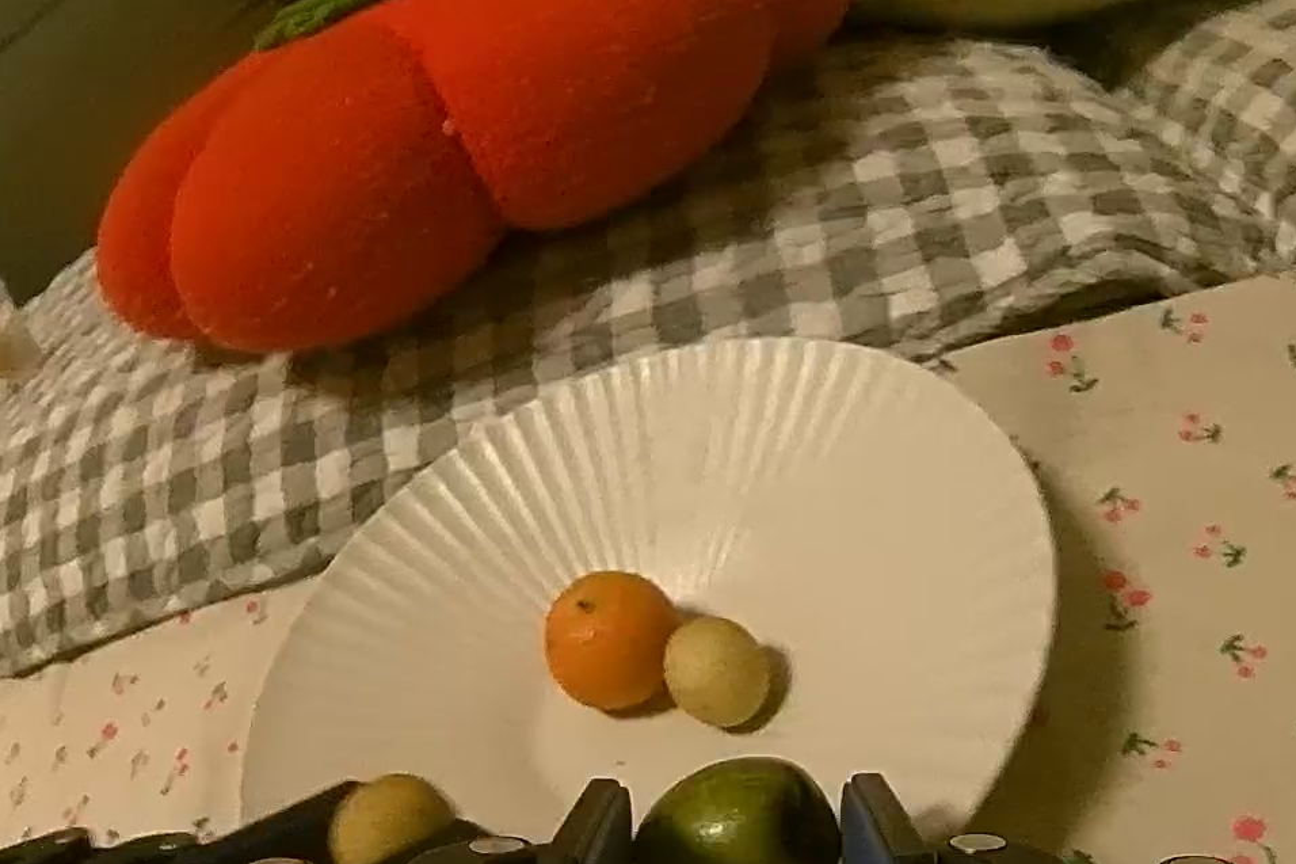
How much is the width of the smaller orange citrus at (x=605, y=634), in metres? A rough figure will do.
0.03 metres.
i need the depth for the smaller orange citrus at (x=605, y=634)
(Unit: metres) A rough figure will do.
0.25 metres.
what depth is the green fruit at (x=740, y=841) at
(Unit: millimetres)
130 millimetres.
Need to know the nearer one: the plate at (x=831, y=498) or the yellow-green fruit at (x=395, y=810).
The yellow-green fruit.
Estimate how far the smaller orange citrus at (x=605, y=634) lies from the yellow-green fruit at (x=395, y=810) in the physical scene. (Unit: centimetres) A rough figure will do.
8 centimetres.
